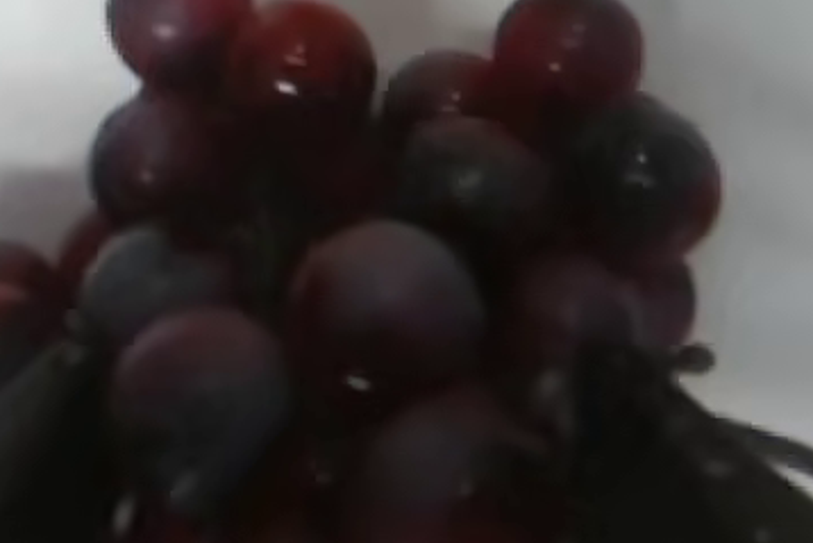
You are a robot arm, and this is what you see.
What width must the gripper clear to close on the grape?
2.0 cm.

